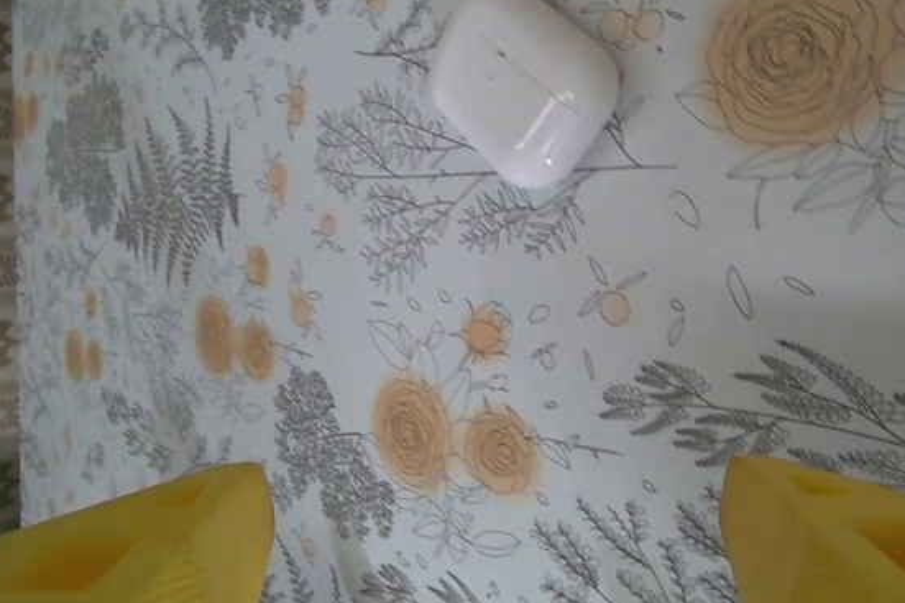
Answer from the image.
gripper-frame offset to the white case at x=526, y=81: 0.9 centimeters right, then 4.0 centimeters up, then 10.2 centimeters forward
